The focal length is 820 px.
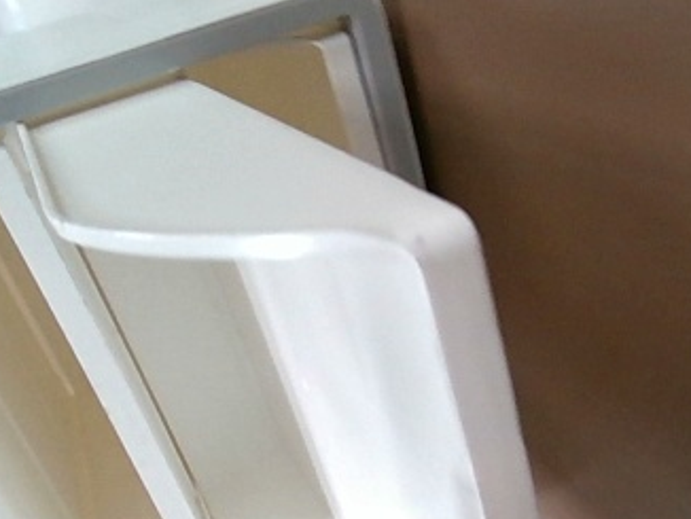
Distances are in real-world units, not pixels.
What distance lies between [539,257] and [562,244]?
2.1cm

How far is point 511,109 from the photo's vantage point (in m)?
0.281

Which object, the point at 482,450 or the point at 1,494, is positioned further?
the point at 1,494

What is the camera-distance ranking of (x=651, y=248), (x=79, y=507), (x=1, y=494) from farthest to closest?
1. (x=79, y=507)
2. (x=1, y=494)
3. (x=651, y=248)

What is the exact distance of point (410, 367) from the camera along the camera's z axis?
0.193 meters

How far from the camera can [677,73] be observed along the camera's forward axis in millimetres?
198

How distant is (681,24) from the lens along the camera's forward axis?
0.627 ft

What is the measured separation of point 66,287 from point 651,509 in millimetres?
230

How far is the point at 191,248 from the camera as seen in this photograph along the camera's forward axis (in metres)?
0.174

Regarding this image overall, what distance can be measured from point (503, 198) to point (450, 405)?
0.166 meters

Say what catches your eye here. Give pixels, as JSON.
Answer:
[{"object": "drawer wall", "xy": [405, 380]}]

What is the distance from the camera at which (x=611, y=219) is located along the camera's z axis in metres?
0.245

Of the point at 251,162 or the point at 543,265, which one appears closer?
the point at 251,162

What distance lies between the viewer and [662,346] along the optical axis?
24.0 cm

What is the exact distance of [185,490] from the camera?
387 mm

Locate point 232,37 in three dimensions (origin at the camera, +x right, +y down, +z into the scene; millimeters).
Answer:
(-41, -81, 322)

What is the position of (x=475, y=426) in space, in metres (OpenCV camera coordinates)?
(0.025, 0.032, 0.153)

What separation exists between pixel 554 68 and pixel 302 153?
0.301 feet
